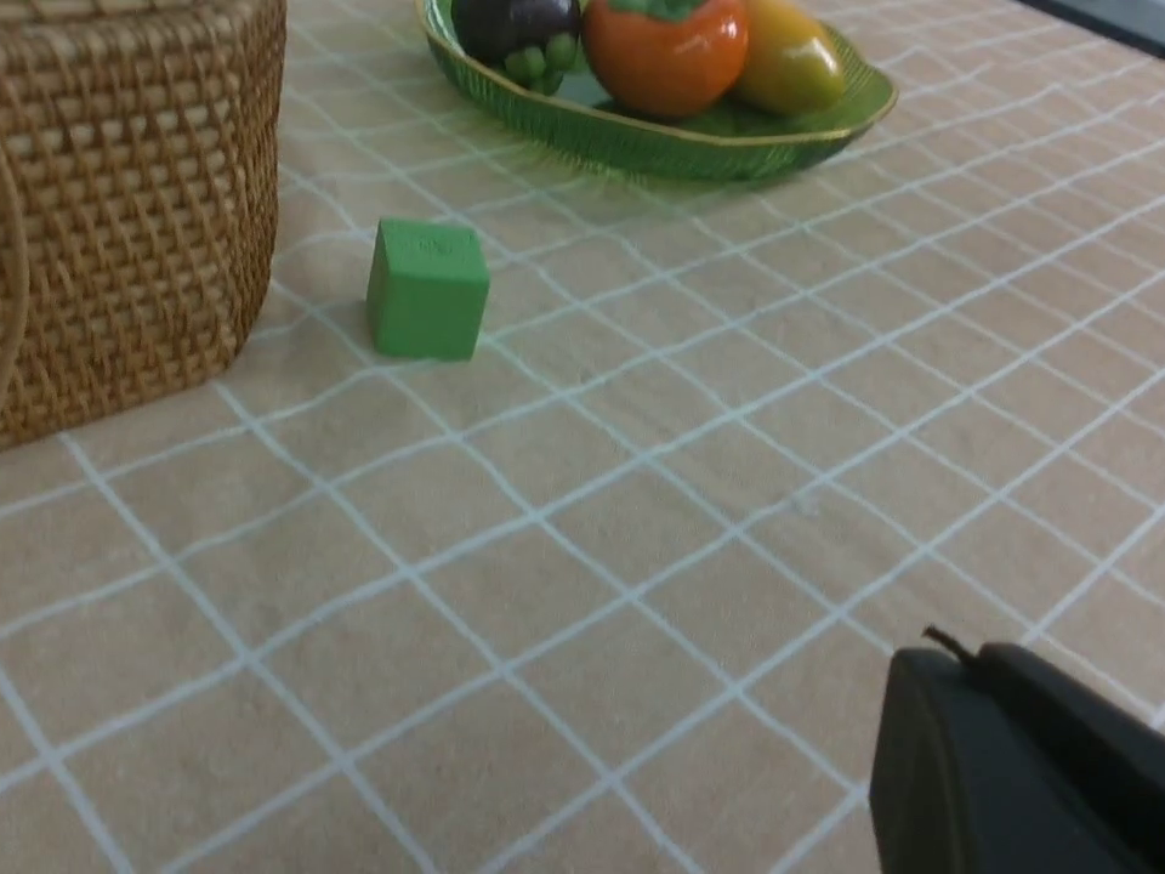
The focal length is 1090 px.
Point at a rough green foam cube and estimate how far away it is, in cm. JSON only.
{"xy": [425, 299], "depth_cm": 36.2}
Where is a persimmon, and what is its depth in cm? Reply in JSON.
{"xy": [663, 44], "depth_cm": 52.7}
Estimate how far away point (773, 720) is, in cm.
28.3
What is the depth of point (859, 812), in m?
0.27
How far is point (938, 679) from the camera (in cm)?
10.4
